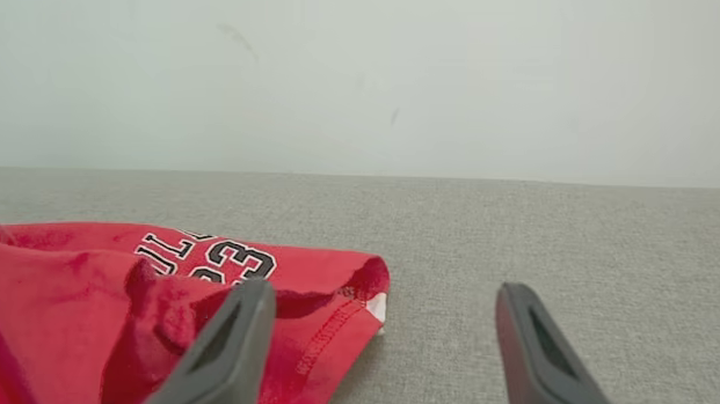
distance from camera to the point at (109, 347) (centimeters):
17.7
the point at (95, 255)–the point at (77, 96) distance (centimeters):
53.5
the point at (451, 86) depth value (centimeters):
56.2
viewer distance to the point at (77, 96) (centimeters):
65.0
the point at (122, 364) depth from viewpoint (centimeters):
18.1
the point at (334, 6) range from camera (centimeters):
54.8
